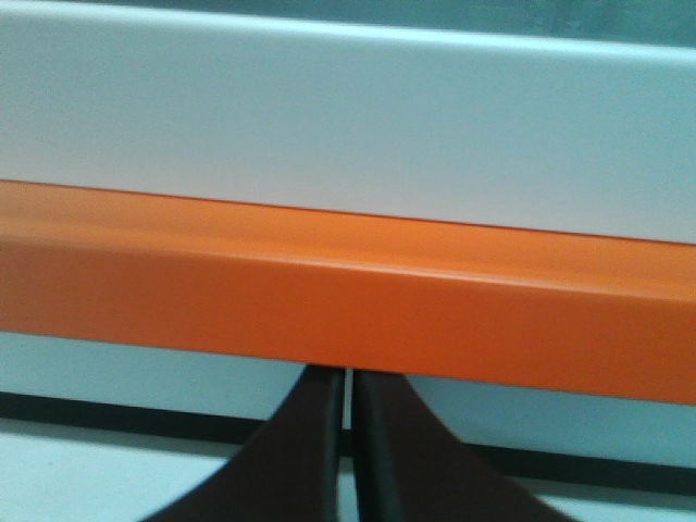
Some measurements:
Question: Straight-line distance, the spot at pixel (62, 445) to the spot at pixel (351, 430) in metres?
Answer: roughly 0.094 metres

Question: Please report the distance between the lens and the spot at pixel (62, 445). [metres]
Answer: roughly 0.156 metres

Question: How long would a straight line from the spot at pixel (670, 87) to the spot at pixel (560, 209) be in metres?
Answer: roughly 0.027 metres

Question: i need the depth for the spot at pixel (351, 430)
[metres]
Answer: roughly 0.117 metres

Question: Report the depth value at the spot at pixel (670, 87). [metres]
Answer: roughly 0.092 metres

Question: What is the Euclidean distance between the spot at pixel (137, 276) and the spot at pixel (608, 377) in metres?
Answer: roughly 0.086 metres

